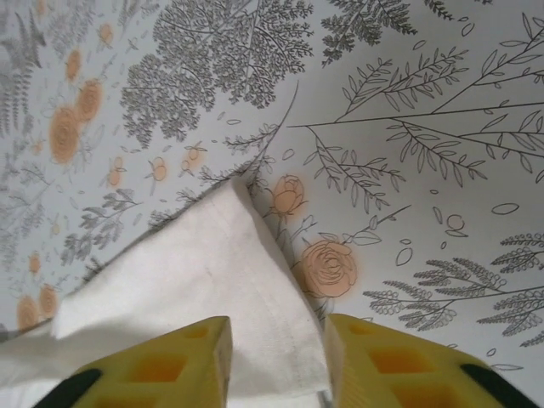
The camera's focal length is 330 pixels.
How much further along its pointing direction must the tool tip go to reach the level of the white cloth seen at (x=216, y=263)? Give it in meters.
0.084

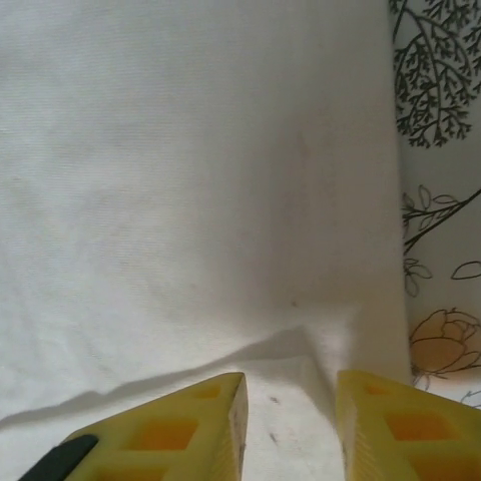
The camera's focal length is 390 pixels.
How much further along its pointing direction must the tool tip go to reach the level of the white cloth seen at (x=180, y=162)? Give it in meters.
0.025

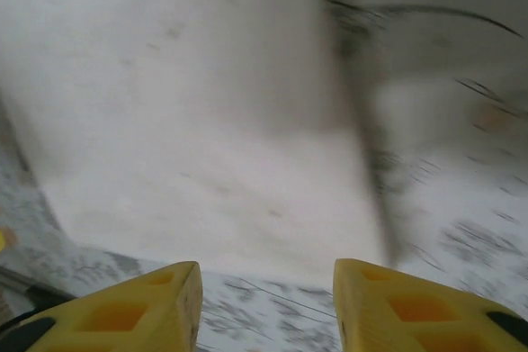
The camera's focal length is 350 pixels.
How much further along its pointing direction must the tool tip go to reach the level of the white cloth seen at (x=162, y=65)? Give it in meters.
0.099

